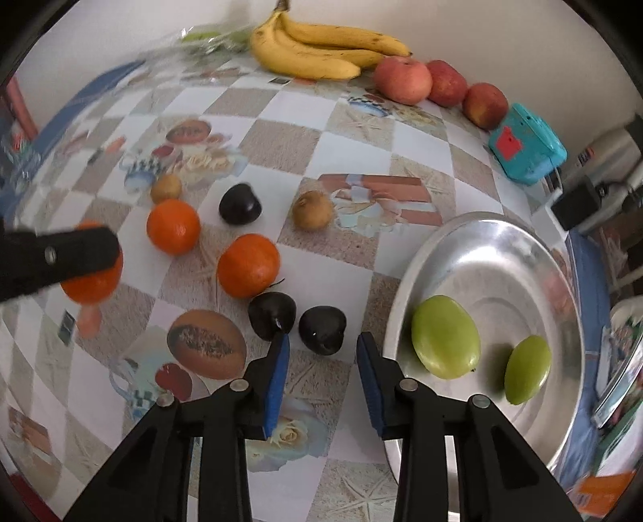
> Would light from a torch held at the green fruit at pixel (445, 337) have to travel right or left across the picture to reach the dark fruit at pixel (271, 310)?
Left.
> Someone sees this photo directly on a screen. Which half, right or left, should they look at to find the part of the metal bowl at pixel (481, 259)?
Right.
> If a text caption were centered exactly between the green fruit at pixel (445, 337) and the tangerine at pixel (246, 269), on which side of the caption would the tangerine at pixel (246, 269) be: right or left?
Left.
